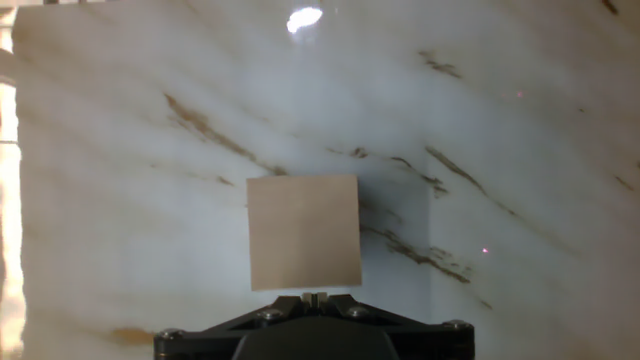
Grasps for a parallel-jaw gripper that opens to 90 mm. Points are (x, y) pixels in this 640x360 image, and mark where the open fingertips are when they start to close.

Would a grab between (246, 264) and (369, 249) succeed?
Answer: Yes

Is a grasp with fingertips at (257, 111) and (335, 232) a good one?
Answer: No

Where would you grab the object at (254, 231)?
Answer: [[239, 229], [374, 221]]

